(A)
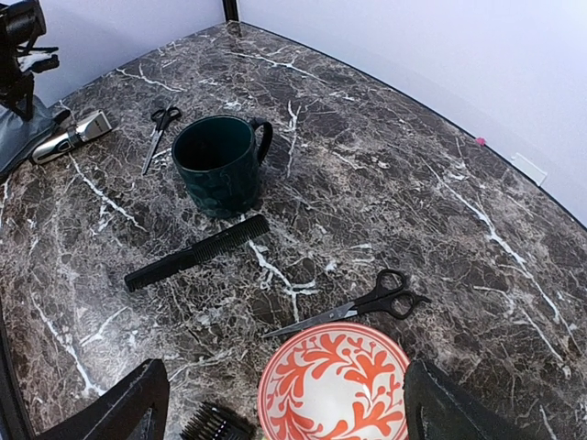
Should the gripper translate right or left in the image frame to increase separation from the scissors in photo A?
left
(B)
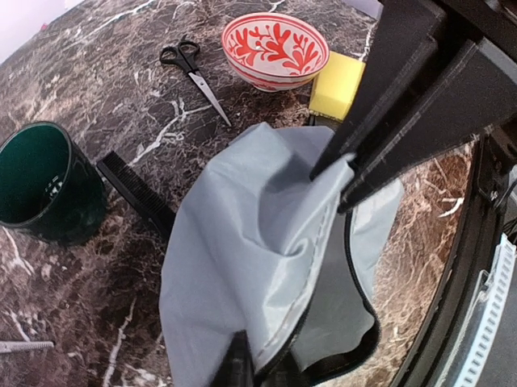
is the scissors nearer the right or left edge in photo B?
left
